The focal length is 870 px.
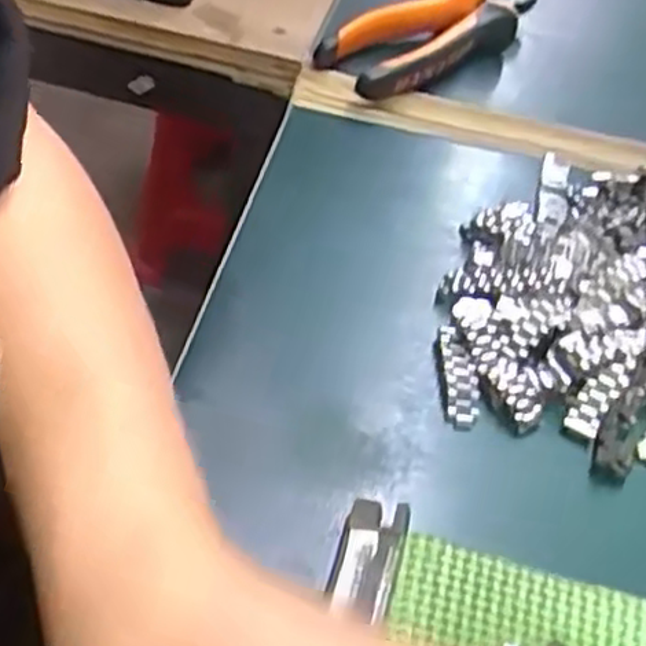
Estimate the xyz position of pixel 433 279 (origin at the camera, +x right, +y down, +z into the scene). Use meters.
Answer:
(0.048, -0.018, 0.398)

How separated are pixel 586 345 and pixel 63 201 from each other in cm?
20.8

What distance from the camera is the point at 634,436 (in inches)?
13.98

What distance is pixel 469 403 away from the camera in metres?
0.354

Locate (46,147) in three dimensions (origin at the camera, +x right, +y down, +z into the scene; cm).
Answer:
(-9.3, -5.8, 28.9)

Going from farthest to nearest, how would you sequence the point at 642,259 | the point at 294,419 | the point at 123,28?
the point at 123,28 → the point at 642,259 → the point at 294,419

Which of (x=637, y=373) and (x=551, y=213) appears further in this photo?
(x=551, y=213)

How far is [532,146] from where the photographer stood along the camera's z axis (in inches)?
19.03

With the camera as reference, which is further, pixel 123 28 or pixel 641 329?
pixel 123 28

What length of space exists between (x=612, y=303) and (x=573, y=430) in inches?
2.18

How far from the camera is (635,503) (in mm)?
343

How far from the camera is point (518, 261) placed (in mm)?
392

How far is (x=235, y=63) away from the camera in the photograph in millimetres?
548

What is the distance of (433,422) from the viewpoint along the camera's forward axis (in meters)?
0.349

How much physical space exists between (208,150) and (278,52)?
72mm

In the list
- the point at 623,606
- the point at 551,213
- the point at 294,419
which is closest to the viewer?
the point at 623,606

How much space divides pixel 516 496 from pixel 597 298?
0.091 metres

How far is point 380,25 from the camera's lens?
522 mm

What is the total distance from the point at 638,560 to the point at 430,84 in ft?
0.934

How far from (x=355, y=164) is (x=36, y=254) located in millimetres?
238

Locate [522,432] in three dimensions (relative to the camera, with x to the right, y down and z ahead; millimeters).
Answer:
(78, 44, 352)

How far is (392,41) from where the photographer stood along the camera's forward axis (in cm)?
53.3

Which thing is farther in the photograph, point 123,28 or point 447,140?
point 123,28
